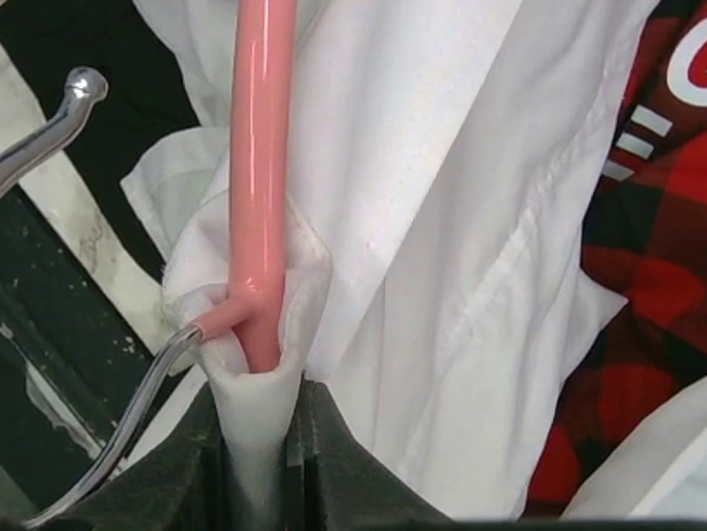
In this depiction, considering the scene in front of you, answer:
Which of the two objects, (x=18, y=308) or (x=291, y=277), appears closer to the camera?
(x=291, y=277)

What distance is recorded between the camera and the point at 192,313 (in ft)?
0.399

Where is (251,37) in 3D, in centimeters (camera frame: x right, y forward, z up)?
(-1.9, 12.4, 4.1)

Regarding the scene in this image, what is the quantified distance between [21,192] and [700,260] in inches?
14.42

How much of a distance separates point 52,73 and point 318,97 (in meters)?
0.302

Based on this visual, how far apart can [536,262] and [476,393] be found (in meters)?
0.049

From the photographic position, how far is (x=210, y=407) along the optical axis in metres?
0.118

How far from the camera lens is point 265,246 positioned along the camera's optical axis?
0.414ft

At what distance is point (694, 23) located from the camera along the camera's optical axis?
0.291 meters

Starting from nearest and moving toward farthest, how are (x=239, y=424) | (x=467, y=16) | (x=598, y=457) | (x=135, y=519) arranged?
(x=135, y=519), (x=239, y=424), (x=467, y=16), (x=598, y=457)

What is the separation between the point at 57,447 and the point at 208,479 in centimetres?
37.8

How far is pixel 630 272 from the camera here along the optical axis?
32.7cm

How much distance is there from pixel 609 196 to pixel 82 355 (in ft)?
1.019

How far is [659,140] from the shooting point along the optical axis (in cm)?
30.6

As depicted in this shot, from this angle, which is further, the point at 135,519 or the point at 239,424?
the point at 239,424

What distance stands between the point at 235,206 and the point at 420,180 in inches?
1.80

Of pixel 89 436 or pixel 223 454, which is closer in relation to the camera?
pixel 223 454

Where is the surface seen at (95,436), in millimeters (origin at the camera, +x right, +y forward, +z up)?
(-163, 413, -108)

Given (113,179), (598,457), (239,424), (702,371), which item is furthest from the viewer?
(113,179)

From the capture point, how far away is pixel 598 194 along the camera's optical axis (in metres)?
0.320

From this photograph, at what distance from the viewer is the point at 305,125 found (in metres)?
0.149

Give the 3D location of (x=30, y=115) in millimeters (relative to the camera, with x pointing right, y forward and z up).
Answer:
(-193, 396, 90)

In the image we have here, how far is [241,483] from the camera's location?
110 millimetres
